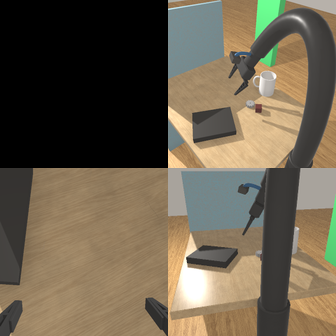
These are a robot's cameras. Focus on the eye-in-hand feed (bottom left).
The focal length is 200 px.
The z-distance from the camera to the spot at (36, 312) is 0.25 metres.
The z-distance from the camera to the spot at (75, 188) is 0.31 metres.
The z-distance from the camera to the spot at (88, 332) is 0.26 metres.
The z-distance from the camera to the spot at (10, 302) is 0.25 metres.
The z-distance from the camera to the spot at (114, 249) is 0.30 metres.
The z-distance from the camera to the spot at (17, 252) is 0.24 metres.
